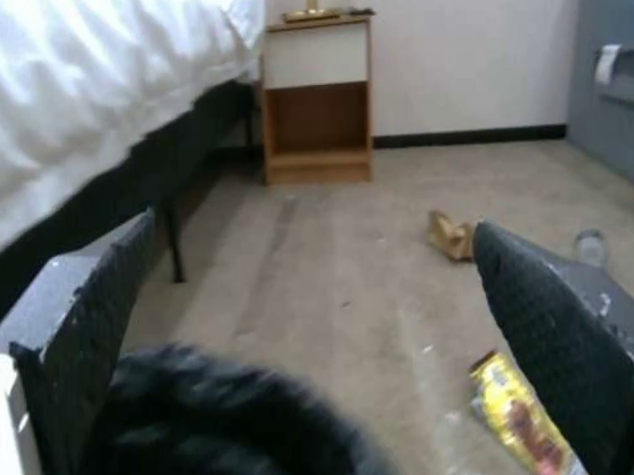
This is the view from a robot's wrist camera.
- The black bag at column 231, row 431 — depth?
- 30 cm
- What depth does the camera see the point at column 558, row 219 at?
- 122 cm
- Of the point at column 294, row 309 and the point at column 229, row 38, which has the smaller depth?
- the point at column 294, row 309
